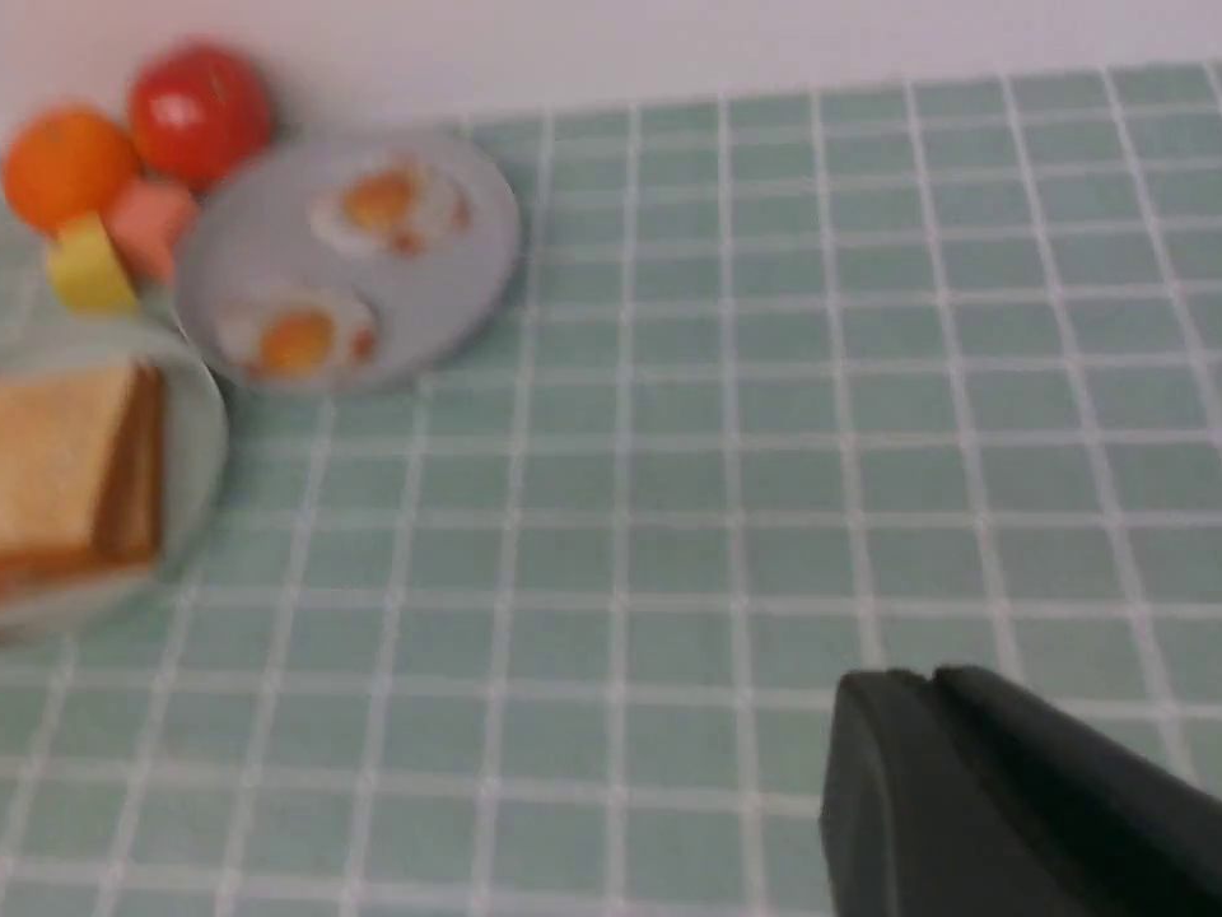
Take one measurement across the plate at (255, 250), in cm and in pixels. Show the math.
True size ≈ 18.0 cm
Edge pixels: (178, 268), (517, 255)
Size in the image = √((517 - 178)² + (268 - 255)²) = 339 px
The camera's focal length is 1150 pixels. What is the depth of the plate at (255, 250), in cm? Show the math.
Distance = focal length × true size / size in the image = 1150 × 18.0 / 339 = 61.1 cm
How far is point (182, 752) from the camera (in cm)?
47.2
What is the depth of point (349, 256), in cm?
61.4
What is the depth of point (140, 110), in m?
0.62
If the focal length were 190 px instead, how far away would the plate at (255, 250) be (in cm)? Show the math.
Distance = focal length × true size / size in the image = 190 × 18.0 / 339 = 10.1 cm
